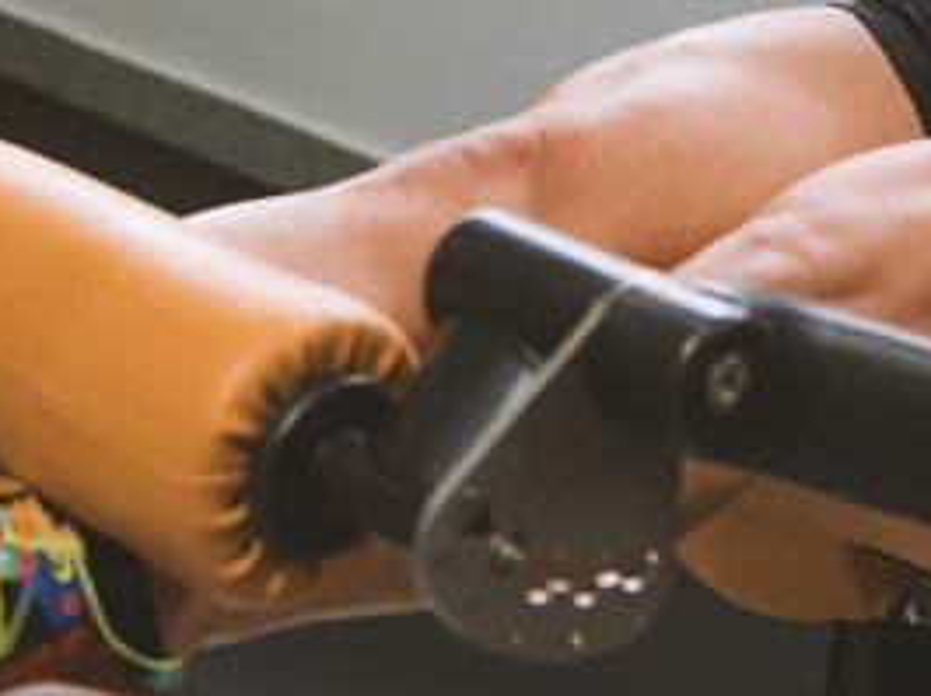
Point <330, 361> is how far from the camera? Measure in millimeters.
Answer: It's roughly 1867 millimeters from the lens.
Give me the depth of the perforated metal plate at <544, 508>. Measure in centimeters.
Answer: Somewhere near 178.6 centimeters.
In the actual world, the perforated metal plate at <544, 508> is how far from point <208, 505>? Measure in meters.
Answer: Straight line: 0.159 meters.
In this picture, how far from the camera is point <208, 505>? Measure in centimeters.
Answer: Close to 184.9 centimeters.
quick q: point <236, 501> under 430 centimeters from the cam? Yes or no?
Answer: Yes.
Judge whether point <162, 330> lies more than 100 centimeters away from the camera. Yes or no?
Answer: Yes.
